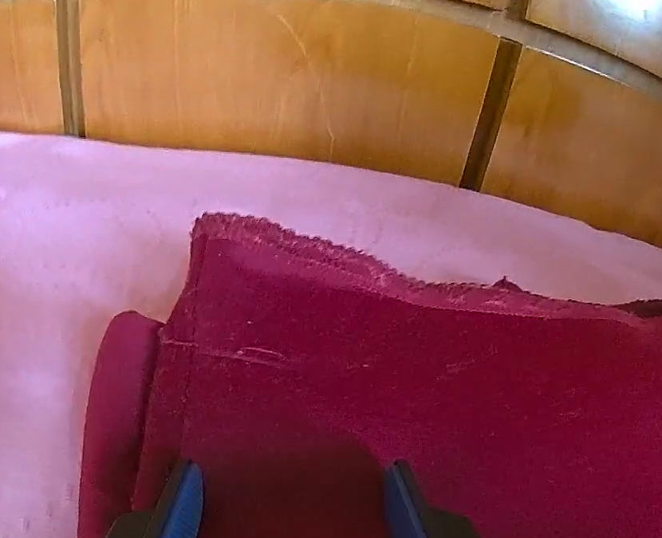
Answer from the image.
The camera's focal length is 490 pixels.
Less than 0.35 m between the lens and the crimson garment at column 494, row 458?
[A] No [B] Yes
B
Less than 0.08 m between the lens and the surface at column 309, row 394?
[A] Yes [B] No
B
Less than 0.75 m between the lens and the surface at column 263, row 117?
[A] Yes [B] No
A
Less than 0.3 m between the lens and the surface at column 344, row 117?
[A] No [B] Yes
A
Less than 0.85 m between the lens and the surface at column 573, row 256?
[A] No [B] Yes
B
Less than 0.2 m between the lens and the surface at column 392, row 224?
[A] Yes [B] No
B
